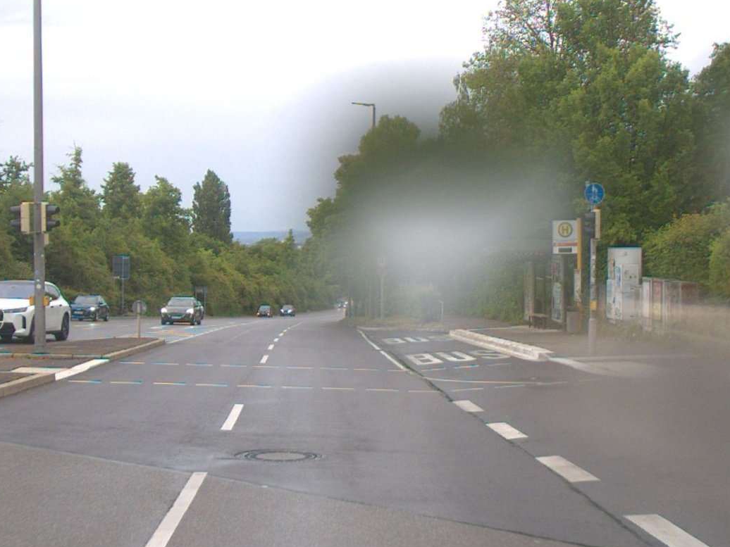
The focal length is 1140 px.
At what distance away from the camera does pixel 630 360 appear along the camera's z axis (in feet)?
71.9

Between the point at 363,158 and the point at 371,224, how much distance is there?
3.63 metres

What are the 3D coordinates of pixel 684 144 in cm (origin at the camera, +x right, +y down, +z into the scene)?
(904, -347, 3267)

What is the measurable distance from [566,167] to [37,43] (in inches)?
664

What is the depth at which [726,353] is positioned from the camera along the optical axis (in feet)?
73.3

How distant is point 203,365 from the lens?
76.5 ft

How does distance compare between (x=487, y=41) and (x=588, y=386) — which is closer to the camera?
(x=588, y=386)

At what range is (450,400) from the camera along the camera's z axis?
17176 millimetres

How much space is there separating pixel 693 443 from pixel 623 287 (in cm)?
1976

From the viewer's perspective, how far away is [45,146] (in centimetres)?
2384

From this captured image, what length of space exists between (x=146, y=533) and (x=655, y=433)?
6.95 metres

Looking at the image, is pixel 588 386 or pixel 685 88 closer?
pixel 588 386

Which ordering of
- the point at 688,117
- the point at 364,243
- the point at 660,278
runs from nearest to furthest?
the point at 660,278 → the point at 688,117 → the point at 364,243

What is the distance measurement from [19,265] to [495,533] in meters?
57.2

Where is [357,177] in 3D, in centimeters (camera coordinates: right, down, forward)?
(-39, -468, 5835)

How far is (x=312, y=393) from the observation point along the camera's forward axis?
17.9 meters

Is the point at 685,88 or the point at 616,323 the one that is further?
the point at 685,88

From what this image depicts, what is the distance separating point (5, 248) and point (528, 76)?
113 feet

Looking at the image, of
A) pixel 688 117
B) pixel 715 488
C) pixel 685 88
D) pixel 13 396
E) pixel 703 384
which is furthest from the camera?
pixel 685 88

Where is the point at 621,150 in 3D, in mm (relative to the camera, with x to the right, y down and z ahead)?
(7317, -3343, 32796)

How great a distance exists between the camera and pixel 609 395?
54.1 feet

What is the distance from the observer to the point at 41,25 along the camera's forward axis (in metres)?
23.7

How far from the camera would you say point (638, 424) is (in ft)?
42.9
